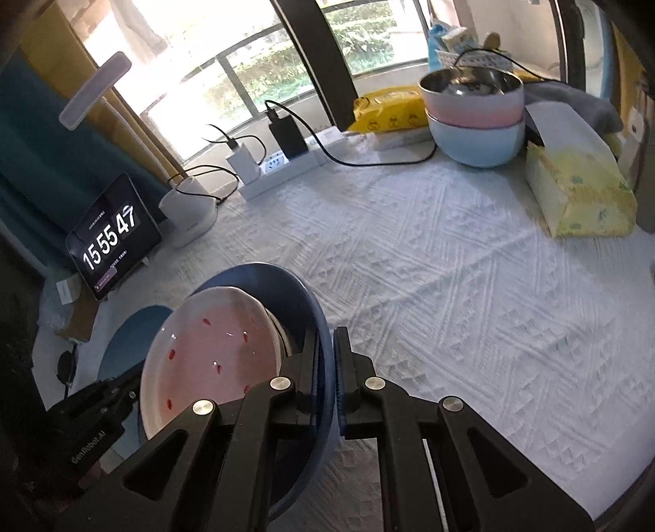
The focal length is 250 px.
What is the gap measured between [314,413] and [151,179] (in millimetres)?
502

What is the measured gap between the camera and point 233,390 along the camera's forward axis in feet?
0.48

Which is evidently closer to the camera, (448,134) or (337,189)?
(448,134)

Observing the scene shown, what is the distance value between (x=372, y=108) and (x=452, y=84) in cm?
11.8

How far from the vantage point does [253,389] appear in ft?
0.25

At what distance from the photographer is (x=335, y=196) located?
0.993ft

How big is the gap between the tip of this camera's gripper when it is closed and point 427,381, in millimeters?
83

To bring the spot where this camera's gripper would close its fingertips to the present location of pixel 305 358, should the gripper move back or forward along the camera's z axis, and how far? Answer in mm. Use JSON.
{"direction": "back", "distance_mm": 36}

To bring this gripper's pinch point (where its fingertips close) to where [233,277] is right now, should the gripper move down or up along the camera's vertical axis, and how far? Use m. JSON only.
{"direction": "up", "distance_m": 0.030}

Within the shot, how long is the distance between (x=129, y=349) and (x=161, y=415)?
20.5cm

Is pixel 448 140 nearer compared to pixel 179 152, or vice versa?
pixel 448 140

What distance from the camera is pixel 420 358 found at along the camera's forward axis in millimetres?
161

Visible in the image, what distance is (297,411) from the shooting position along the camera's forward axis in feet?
0.24

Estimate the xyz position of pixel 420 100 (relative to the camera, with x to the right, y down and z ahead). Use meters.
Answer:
(0.129, -0.224, 0.265)

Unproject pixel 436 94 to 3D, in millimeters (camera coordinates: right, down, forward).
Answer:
(104, -160, 176)

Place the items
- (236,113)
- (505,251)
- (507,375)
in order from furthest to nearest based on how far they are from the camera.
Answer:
1. (236,113)
2. (505,251)
3. (507,375)

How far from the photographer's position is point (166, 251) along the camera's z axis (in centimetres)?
40.2

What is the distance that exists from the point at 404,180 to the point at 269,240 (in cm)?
17.6

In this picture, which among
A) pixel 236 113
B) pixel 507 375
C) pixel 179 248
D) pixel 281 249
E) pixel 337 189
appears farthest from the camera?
pixel 236 113

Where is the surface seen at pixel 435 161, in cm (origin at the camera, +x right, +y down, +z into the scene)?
(13.8, -13.1, 27.0)

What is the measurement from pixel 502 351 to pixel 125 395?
0.26 m

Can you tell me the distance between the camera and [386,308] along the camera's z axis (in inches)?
7.63

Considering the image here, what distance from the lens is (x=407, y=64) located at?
1.39 m

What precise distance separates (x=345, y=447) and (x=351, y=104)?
53.6 centimetres

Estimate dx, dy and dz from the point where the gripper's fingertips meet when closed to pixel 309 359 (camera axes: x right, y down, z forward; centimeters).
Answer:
(-0.7, -0.1, -3.7)

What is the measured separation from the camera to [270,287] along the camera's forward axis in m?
0.15

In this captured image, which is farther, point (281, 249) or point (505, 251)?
point (281, 249)
